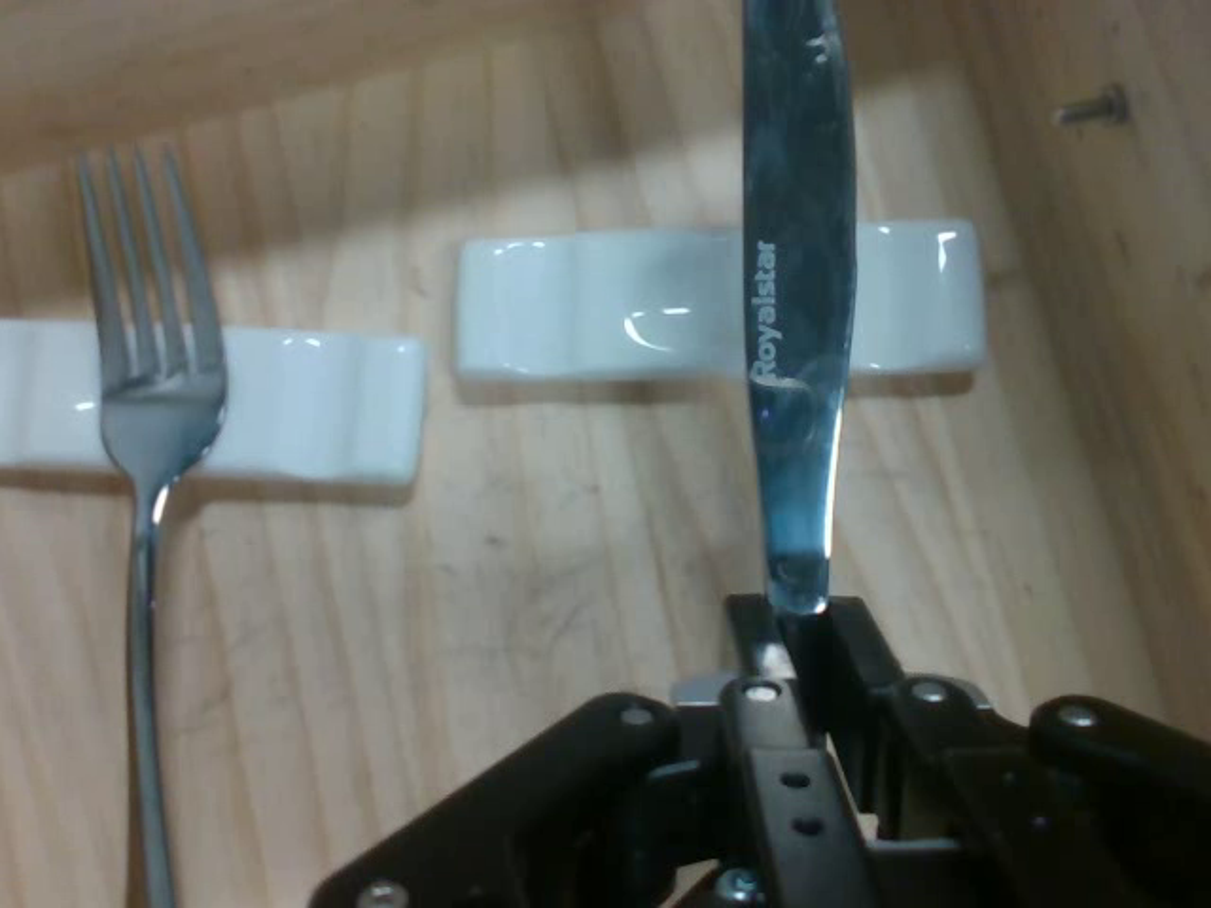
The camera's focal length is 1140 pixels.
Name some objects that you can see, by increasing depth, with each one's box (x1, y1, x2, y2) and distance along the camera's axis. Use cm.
- metal screw: [1058, 704, 1097, 728]; 13.1 cm
- metal screw: [621, 706, 655, 726]; 13.4 cm
- metal screw: [912, 681, 948, 704]; 13.8 cm
- metal screw: [744, 681, 780, 702]; 14.0 cm
- metal screw: [1052, 85, 1130, 127]; 21.7 cm
- white ceramic cutlery rest: [456, 221, 986, 382]; 25.2 cm
- silver fork: [78, 151, 227, 908]; 25.2 cm
- white ceramic cutlery rest: [0, 320, 426, 484]; 25.4 cm

